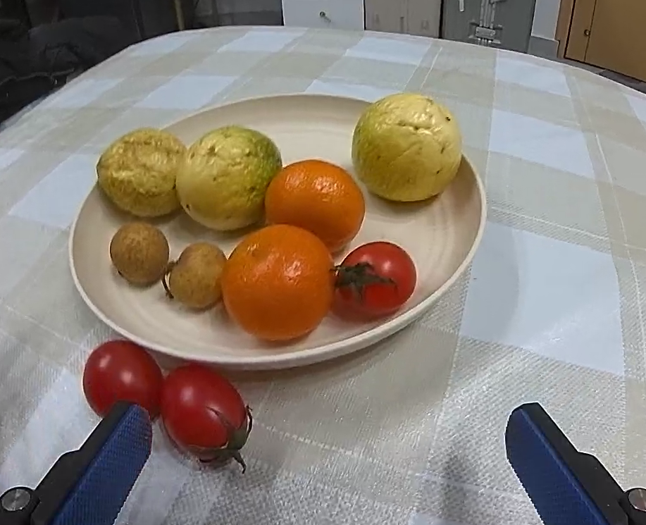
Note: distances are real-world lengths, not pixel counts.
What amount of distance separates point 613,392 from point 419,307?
9.1cm

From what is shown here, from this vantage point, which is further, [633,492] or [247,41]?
[247,41]

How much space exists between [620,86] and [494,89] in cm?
19.9

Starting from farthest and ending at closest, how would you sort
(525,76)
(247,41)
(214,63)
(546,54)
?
(546,54) → (247,41) → (214,63) → (525,76)

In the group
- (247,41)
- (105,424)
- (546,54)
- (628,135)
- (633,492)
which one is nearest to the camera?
(633,492)

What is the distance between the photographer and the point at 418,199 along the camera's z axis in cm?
20.6

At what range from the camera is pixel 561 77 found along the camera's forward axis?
374mm

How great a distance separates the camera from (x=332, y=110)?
264 mm

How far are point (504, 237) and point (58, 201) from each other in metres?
0.273

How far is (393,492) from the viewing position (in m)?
0.122

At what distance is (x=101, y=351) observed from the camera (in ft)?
0.432

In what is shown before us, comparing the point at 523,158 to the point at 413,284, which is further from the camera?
the point at 523,158

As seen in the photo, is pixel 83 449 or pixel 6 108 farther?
pixel 6 108

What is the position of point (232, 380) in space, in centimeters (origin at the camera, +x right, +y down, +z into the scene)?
(-3.4, 4.3, 15.3)

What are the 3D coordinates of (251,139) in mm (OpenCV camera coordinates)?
(-32, -55, 186)

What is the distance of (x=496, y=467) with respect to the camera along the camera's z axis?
12.4 cm

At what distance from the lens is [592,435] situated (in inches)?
5.01

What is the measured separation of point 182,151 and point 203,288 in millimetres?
83

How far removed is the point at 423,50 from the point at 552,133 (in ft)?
0.618

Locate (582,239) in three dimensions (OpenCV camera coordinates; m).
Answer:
(0.137, -0.014, 0.200)

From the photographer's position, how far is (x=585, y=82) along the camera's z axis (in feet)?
1.215

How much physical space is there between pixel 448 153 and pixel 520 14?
5.303 ft

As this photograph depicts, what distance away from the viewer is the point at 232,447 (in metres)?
0.121
